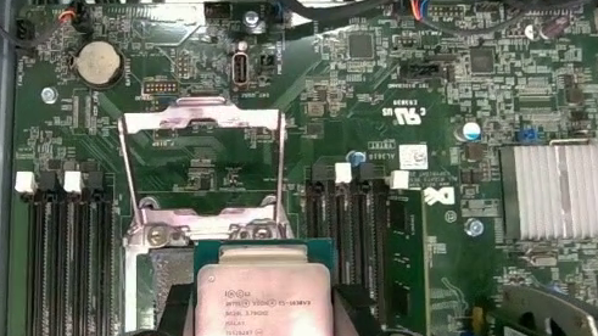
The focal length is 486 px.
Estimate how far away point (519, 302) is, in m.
0.185
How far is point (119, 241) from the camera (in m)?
0.216
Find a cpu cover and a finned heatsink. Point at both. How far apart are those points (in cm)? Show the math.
Cpu cover: pixel (228, 117), depth ≈ 22.3 cm
Finned heatsink: pixel (560, 193), depth ≈ 21.2 cm
Gap across the image ≈ 15.1 cm
Depth gap = 22.3 − 21.2 = 1.1 cm
Straight-line distance = √(gap across the image² + depth gap²) = √(15.1² + 1.1²) = 15.1 cm
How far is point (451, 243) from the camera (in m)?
0.219
